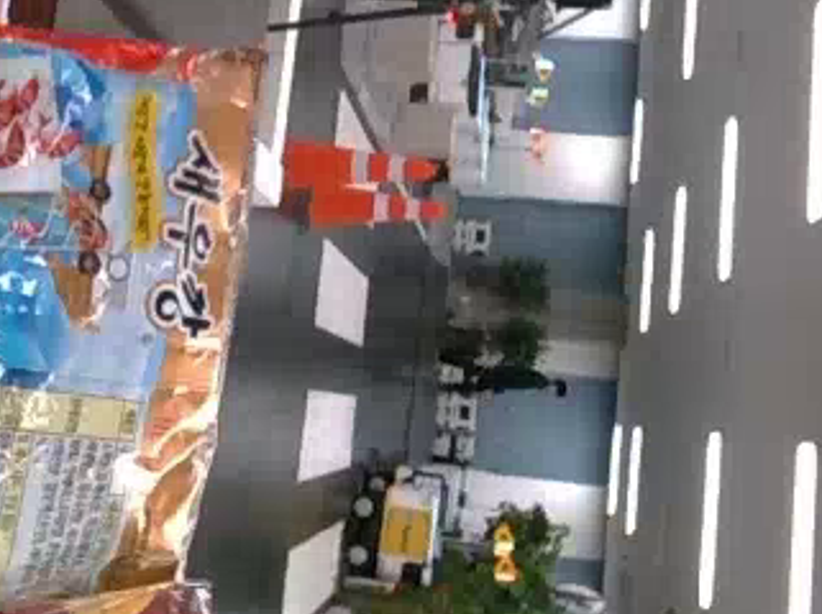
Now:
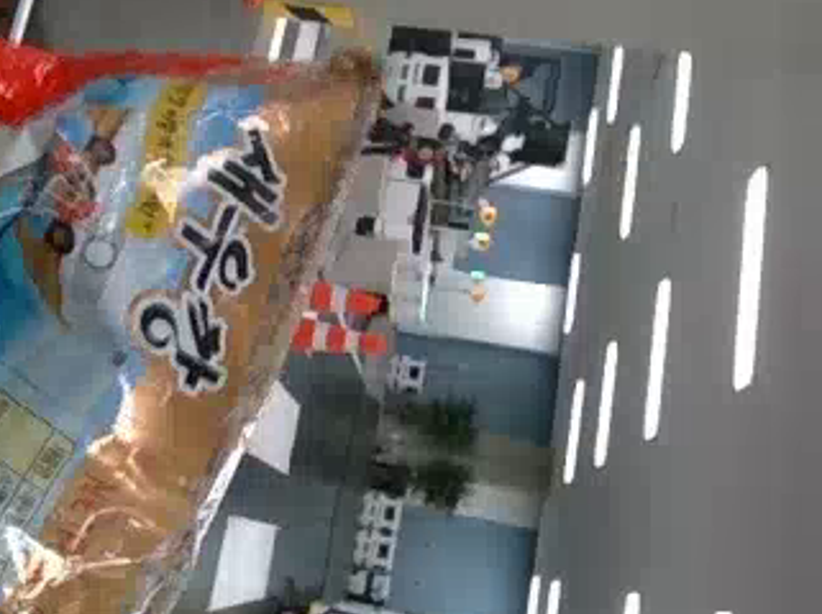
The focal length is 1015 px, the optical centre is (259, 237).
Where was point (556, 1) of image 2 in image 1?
out of view
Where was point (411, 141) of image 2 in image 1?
out of view
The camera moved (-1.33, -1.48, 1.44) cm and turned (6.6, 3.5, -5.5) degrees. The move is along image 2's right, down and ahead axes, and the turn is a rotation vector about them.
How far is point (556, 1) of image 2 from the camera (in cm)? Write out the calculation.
Same point in image 1: out of view, so can't triangulate
Depth by eye ≈ 206.9 cm
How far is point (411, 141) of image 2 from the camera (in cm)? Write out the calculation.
Same point in image 1: out of view, so can't triangulate
Depth by eye ≈ 228.0 cm
